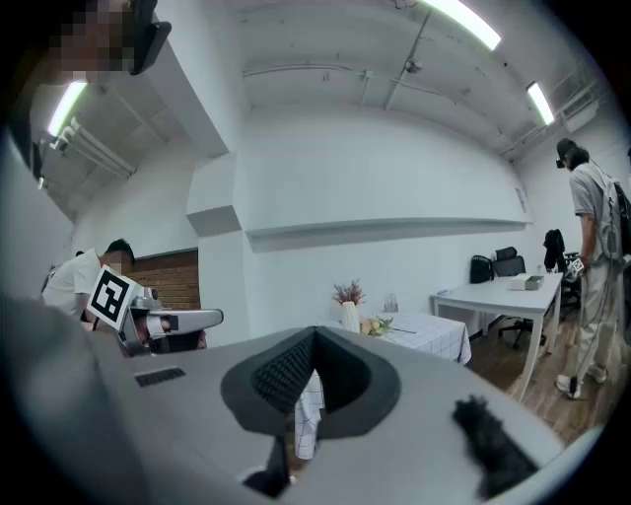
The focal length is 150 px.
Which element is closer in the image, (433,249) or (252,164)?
(252,164)

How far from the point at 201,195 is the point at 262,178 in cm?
49.7

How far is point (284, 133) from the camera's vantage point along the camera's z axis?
119.4 centimetres

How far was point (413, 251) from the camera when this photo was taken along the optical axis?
123.9cm

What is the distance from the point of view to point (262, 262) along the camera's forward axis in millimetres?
1163

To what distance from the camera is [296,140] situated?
1184 millimetres

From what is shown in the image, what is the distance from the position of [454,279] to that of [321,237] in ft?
4.775

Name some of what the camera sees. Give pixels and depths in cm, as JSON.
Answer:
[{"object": "vase", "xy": [350, 317], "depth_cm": 55.8}]

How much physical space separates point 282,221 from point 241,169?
55.8 cm

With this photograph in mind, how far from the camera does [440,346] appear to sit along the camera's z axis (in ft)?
1.549

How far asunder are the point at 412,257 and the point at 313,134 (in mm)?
1497

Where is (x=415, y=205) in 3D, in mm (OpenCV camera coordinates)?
(865, -420, 1143)

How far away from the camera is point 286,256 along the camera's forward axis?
3.866 ft

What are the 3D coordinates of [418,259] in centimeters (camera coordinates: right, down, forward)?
(93.9, 6.3, 123.0)

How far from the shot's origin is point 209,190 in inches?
35.11

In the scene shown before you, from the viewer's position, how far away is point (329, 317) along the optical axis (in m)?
1.127

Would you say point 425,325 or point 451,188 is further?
point 451,188

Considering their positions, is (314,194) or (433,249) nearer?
(314,194)
